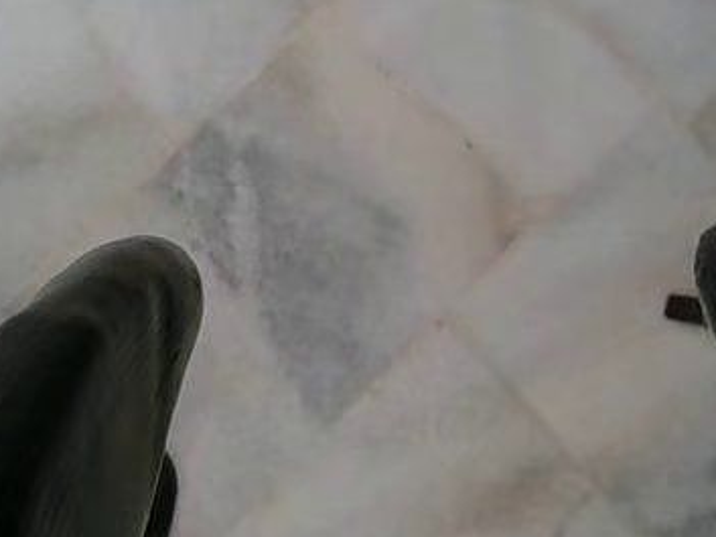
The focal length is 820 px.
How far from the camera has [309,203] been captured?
2.186ft

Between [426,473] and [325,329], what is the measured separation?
0.481 feet

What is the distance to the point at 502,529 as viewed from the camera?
2.257ft

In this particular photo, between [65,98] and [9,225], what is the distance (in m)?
0.109

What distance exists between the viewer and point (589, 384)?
0.699 meters

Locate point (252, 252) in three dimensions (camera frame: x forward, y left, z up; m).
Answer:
(0.660, 0.085, 0.013)

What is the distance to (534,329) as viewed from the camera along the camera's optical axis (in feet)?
2.272

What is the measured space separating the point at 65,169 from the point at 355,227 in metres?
0.234

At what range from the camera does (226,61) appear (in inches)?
25.85

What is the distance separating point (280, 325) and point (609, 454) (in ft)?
0.991

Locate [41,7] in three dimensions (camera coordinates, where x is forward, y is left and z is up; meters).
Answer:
(0.636, 0.248, 0.204)

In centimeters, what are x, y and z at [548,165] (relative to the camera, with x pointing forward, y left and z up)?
(69.6, -16.0, 8.7)

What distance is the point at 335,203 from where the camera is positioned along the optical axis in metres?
0.669

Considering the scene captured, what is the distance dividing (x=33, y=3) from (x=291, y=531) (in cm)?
46.7

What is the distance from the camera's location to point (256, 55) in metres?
0.660

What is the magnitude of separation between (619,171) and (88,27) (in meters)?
0.453

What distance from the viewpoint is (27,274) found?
2.088 ft

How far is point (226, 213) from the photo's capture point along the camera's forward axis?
2.156 feet
